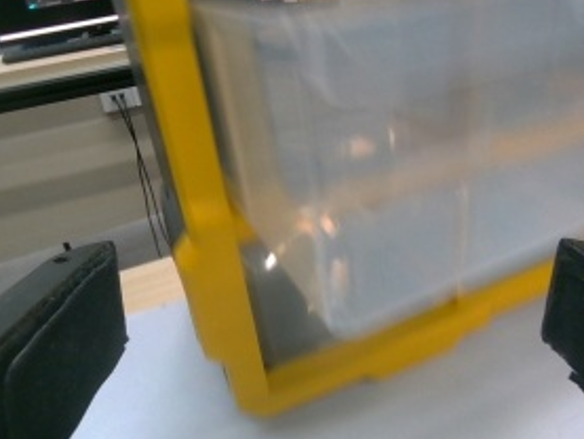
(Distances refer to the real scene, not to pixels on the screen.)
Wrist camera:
The point at 513,391 lies at a distance from the point at 53,195 of about 1164 mm.
The point at 485,317 lies at roughly 266 mm from the camera.
Seen from the camera, the point at 513,391 lies at a depth of 235 mm.
Of the point at 399,383 and the point at 53,195, the shallower in depth is the point at 399,383.
From the lens, the point at 81,195 is about 1171 mm away.
From the viewpoint of this photo, the point at 34,34 is 1282 mm away.
From where the picture was taken, the point at 544,357 is about 252 mm away.
